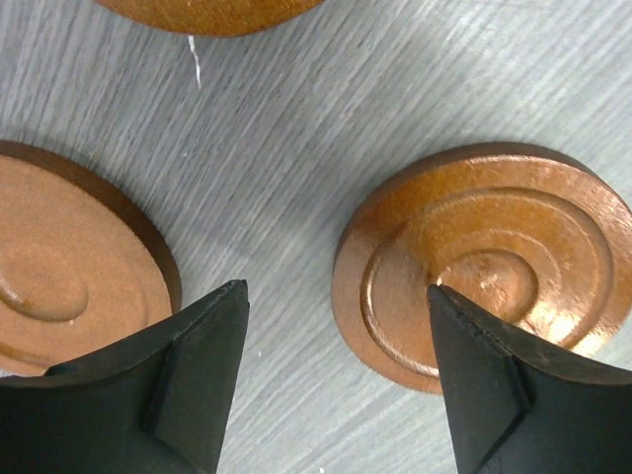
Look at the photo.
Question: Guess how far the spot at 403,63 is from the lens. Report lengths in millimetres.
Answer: ~122mm

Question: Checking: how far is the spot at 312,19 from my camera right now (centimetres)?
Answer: ~11.9cm

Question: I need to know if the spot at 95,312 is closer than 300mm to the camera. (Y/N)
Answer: Y

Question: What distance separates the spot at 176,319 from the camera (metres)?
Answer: ~0.108m

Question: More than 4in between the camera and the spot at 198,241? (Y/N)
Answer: Y

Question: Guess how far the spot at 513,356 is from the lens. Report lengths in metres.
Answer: ~0.079m

